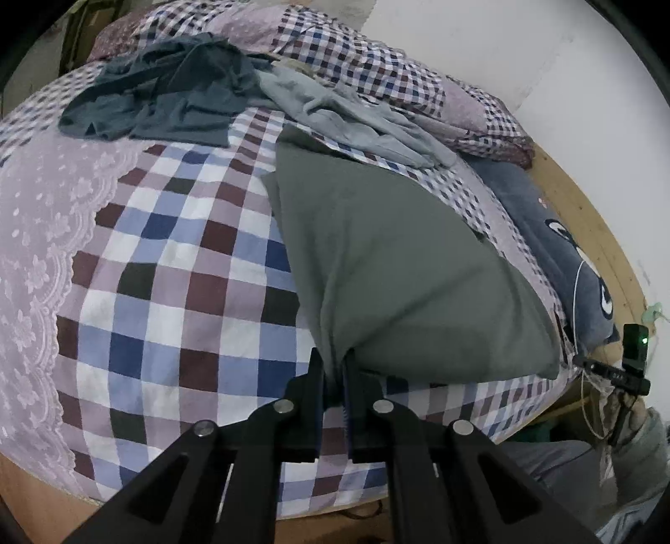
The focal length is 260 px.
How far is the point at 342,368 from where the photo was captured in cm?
11.8

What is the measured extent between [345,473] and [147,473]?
17.2cm

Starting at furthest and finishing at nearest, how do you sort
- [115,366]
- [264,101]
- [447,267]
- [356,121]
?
[356,121] > [264,101] > [447,267] > [115,366]

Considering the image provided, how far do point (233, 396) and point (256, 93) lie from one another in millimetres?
458

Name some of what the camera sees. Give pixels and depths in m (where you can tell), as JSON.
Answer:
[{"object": "checked bedsheet", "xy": [167, 293], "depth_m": 0.138}, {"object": "grey-green garment", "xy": [398, 260], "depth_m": 0.197}, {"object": "navy pillow", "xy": [565, 251]}, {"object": "dark blue-grey garment", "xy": [167, 96], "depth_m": 0.241}]

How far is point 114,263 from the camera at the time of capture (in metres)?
0.13

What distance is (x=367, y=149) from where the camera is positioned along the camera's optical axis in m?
0.41

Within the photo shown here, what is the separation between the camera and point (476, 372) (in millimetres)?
188

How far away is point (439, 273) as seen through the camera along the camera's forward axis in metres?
0.21

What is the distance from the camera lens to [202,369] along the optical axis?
5.38 inches

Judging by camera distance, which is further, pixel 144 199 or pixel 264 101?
pixel 264 101

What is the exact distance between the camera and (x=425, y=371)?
17.3cm

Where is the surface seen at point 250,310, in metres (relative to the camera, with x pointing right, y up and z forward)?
(-0.050, -0.013, 0.160)

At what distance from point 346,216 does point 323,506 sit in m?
0.25

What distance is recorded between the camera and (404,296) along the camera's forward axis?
179 mm

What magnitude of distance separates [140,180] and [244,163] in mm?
108

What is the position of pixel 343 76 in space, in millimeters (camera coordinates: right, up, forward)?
(44, 683, 612)

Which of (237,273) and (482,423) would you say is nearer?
(237,273)
